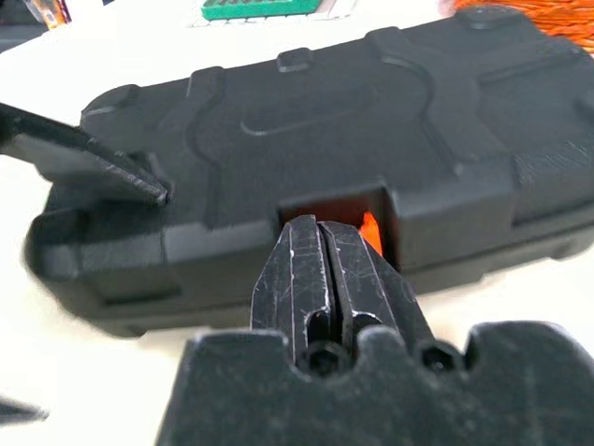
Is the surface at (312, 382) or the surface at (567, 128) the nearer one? surface at (312, 382)
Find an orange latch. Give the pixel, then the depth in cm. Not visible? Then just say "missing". (369, 226), 12.4 cm
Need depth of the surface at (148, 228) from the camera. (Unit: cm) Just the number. 12.8
